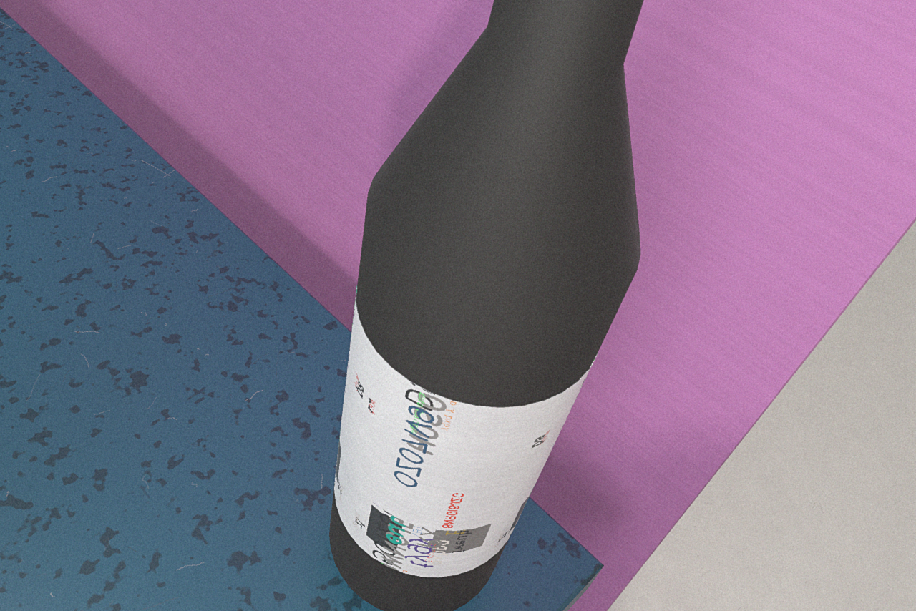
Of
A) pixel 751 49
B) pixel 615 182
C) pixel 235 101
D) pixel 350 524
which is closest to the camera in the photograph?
pixel 615 182

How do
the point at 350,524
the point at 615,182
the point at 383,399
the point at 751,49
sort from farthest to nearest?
1. the point at 350,524
2. the point at 751,49
3. the point at 383,399
4. the point at 615,182

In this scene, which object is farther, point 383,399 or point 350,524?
point 350,524

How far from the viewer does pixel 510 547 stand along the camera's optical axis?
35.1 centimetres

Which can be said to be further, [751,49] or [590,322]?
[751,49]

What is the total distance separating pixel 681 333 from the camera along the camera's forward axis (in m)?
0.346

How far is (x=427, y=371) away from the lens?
20.9 centimetres

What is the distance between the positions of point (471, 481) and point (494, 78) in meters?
0.127

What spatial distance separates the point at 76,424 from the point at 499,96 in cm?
27.7

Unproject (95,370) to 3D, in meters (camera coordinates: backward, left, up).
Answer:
(-0.376, 0.174, -0.031)

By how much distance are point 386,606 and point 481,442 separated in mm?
128

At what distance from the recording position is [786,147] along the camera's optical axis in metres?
0.275

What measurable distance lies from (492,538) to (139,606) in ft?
0.470

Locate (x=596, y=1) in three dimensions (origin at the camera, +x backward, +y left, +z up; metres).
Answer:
(-0.154, -0.027, 0.060)

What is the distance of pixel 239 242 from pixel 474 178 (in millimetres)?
302

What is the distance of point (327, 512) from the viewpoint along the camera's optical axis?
1.138ft

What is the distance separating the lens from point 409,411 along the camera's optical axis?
0.224 metres

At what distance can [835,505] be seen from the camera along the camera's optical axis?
1.362 metres

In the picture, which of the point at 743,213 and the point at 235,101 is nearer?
the point at 743,213

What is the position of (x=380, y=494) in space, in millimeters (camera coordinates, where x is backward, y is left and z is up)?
(-262, 26, -63)

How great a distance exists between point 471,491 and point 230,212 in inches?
16.73

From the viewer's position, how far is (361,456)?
25.9 centimetres

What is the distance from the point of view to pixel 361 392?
24.1cm
